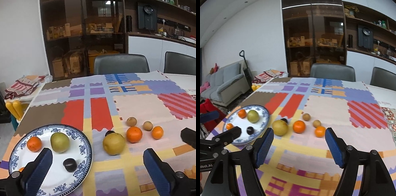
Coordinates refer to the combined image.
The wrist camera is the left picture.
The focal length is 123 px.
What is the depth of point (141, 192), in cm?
19.0
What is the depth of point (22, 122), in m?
0.377
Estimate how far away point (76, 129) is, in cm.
32.1
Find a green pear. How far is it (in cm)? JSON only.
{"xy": [60, 142], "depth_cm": 25.3}
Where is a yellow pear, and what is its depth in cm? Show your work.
Position in the image: (113, 144)
Opposite edges: (103, 139), (124, 148)
Apparent span = sqrt((124 - 103)**2 + (148 - 139)**2) = 23 px
Actual span ~ 4.9 cm
Depth = focal length * actual span / apparent span = 123 * 4.9 / 23 = 26.2 cm
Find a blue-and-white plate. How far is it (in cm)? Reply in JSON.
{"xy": [86, 146], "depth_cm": 27.8}
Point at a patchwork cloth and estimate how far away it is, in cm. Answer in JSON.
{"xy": [139, 103], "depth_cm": 42.4}
